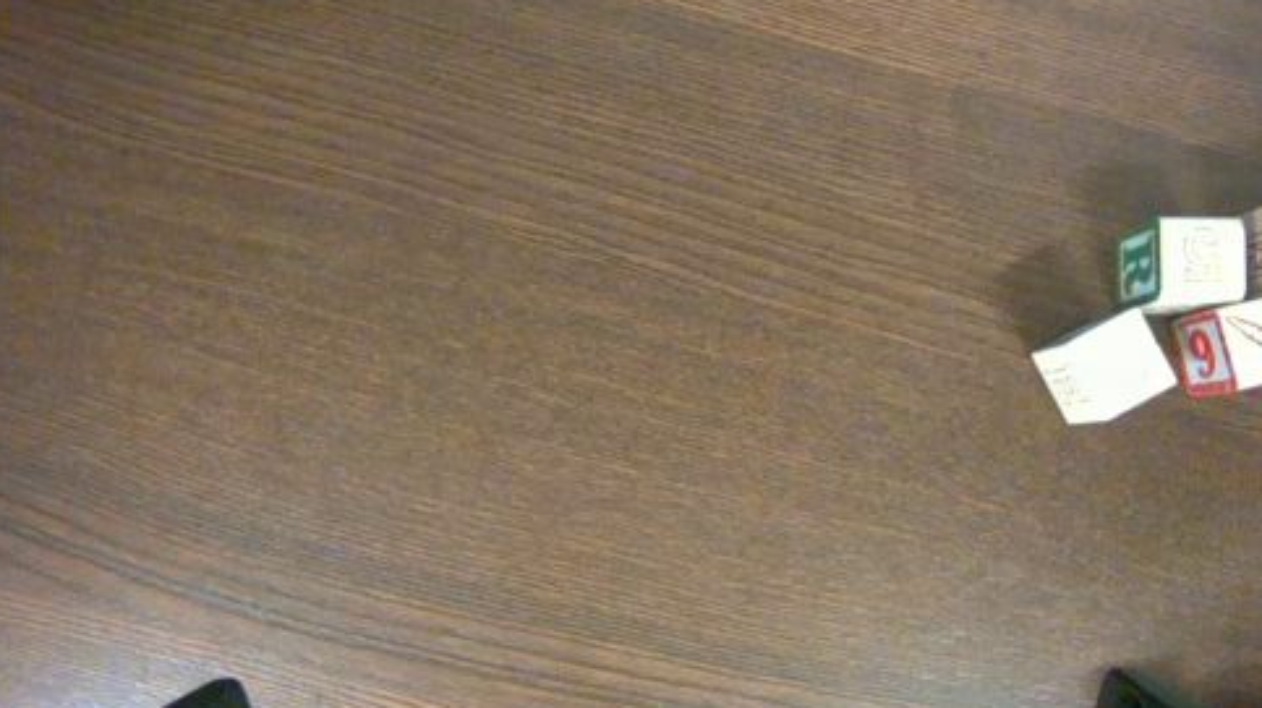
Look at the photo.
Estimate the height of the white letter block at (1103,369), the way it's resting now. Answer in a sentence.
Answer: Its top is 34 mm up.
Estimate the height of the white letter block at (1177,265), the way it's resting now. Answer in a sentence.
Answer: It's 32 mm tall.
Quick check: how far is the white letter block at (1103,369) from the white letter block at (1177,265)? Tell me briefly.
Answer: ~47 mm
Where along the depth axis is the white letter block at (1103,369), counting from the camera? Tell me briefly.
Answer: Estimated at 294 mm.
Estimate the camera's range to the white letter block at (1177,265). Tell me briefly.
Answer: Approximately 298 mm.
